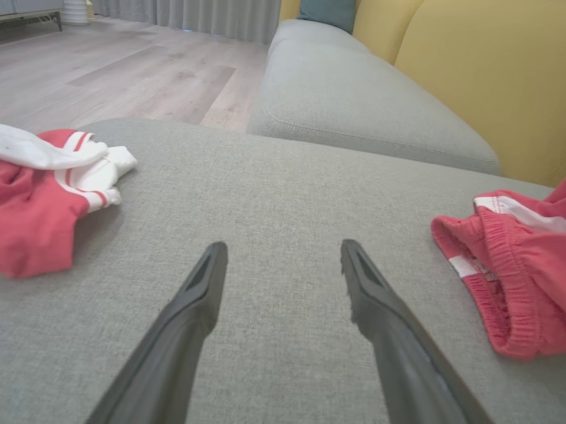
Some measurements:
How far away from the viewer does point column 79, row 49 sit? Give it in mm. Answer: 1931
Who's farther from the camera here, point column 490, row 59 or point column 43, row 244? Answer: point column 490, row 59
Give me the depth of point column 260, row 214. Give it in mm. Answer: 250
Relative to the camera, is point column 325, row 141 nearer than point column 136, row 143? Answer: No.
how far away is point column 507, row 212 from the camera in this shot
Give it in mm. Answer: 209
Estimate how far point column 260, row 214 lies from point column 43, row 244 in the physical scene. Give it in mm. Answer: 150
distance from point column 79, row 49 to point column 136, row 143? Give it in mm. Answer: 2246
